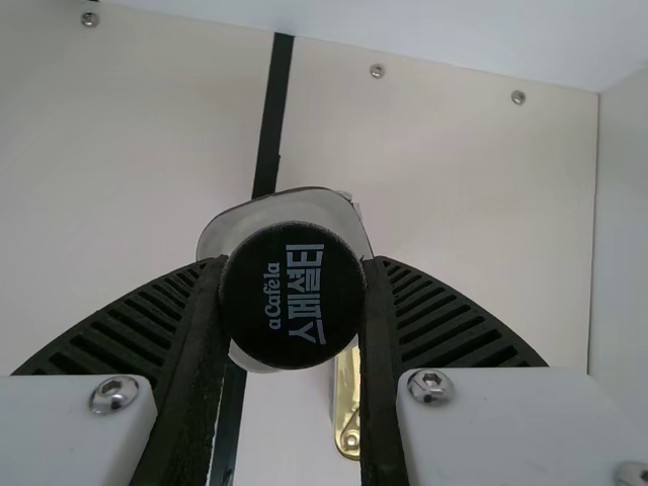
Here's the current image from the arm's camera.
In camera coordinates, the gold-topped tin at pixel (346, 406) has a depth of 283mm.
From where the picture was taken, point (513, 147) is about 373mm away.
Comparing how far point (26, 459) and point (432, 101) are from the camera, the nearer is point (26, 459).
From where the picture was taken, point (456, 408) is about 60mm away.
Point (26, 459) lies at a distance from the gold-topped tin at pixel (346, 406) of about 253mm.
Measured point to point, point (356, 468) and point (513, 147) are 317mm apart.
